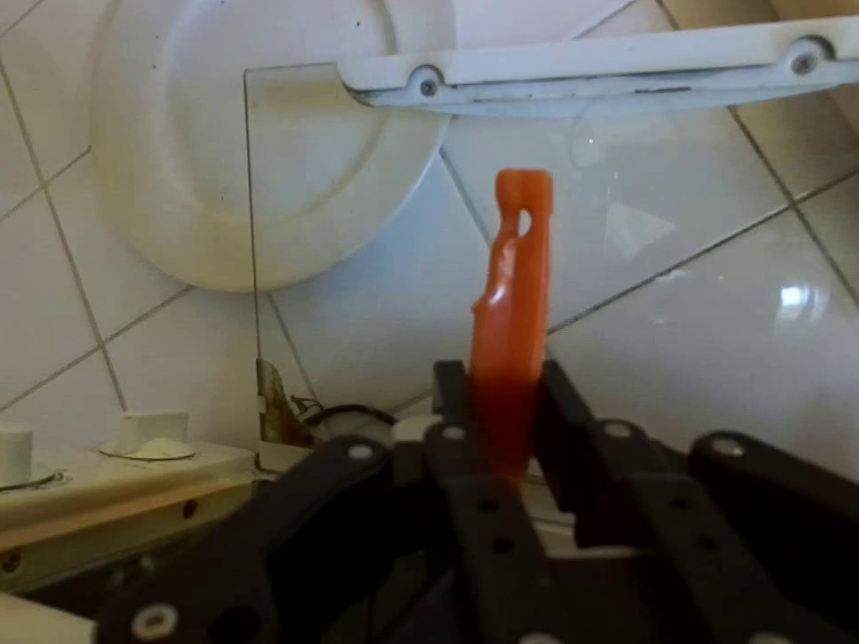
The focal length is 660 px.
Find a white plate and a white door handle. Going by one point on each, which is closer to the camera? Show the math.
White plate: pixel (136, 197), depth ≈ 35.8 cm
White door handle: pixel (637, 66), depth ≈ 21.2 cm
Comparison: 21.2 < 35.8
Closer to the camera: white door handle
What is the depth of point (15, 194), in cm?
41.7
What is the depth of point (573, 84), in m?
0.223
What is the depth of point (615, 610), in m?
0.085
